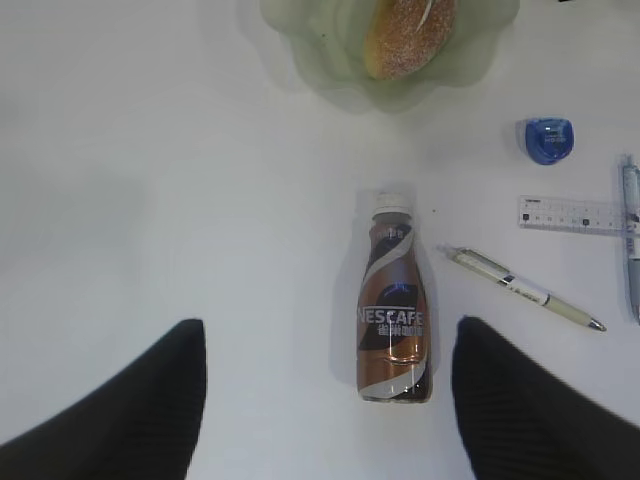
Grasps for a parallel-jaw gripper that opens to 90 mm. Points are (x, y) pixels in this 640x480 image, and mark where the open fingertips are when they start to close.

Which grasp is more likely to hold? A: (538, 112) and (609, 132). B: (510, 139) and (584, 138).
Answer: B

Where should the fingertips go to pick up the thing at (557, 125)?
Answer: [[515, 140], [580, 143]]

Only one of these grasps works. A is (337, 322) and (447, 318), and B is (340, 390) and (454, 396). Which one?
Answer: A

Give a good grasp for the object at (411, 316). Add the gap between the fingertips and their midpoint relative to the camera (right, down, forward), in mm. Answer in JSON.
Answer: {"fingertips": [[344, 290], [436, 293]], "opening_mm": 74, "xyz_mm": [57, 56, 403]}

